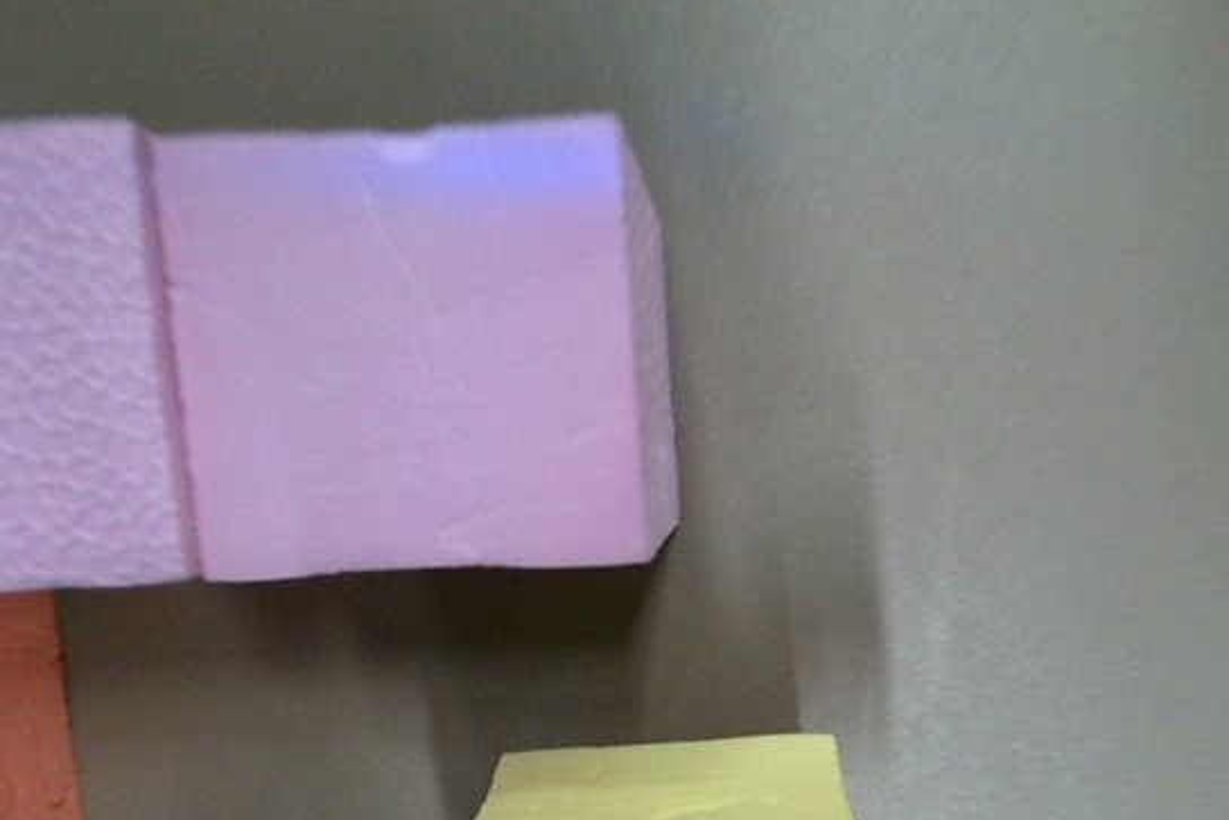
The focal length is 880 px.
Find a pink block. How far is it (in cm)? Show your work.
Position in the image: (419, 319)
Endpoints: (406, 136), (427, 565)
Apparent size = sqrt((427 - 406)**2 + (565 - 136)**2) = 430 px
Actual size ~ 5.7 cm
Distance from the camera = focal length * actual size / apparent size = 880 * 5.7 / 430 = 11.7 cm
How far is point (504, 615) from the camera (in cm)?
18.1
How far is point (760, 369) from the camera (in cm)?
17.7
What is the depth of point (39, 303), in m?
0.112
